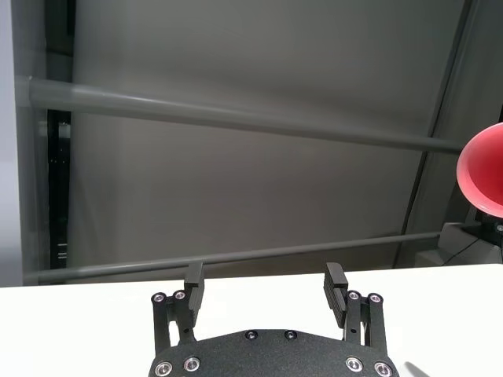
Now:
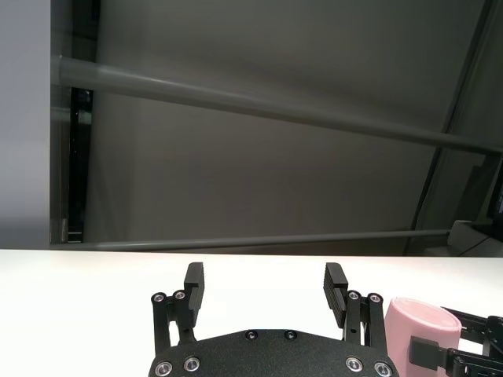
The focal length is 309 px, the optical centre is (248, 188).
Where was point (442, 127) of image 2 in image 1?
[428, 131]
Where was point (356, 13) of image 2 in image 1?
[337, 22]
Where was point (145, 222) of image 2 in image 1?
[131, 241]
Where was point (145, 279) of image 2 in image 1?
[125, 312]
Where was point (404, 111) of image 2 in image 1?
[389, 117]
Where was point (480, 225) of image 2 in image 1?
[469, 227]
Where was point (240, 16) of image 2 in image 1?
[220, 28]
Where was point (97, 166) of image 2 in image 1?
[78, 186]
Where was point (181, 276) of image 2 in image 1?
hidden
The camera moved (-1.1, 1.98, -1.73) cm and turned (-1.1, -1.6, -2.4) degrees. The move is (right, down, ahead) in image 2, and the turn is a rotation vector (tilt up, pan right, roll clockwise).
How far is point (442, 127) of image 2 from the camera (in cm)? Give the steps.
Match in image 1: (428, 131)
Lens distortion: small
With the camera's turn undone = (428, 131) rotated by (1.1, 1.6, 2.4) degrees = (443, 132)
Shift in y = 132 - 127 = 5 px, too small to triangulate
Depth ~ 123.0 cm
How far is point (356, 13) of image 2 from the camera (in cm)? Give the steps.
Match in image 1: (337, 22)
Lens distortion: small
With the camera's turn undone = (337, 22) rotated by (1.1, 1.6, 2.4) degrees = (355, 17)
Shift in y = 17 - 13 = 4 px, too small to triangulate
Depth ~ 92.5 cm
